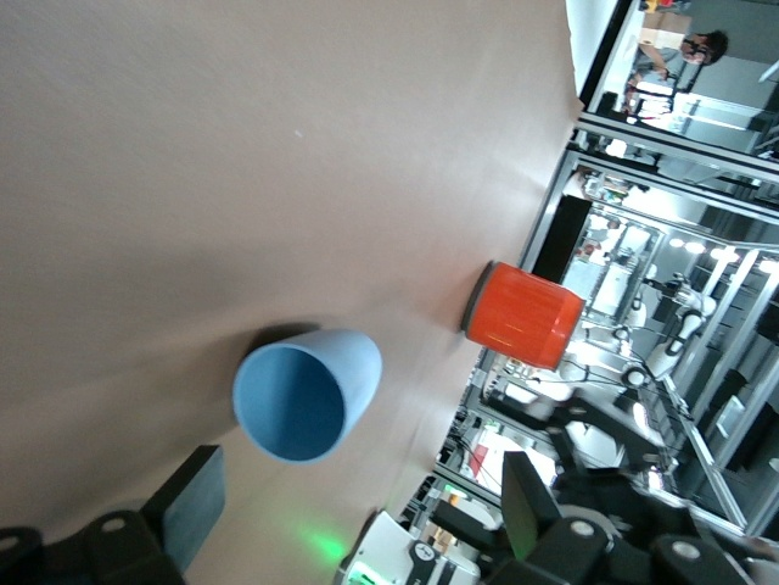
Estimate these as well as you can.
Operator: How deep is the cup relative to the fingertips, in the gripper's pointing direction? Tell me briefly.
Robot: The cup: 19.3 cm.
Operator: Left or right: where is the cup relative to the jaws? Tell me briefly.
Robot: Left, that's it.
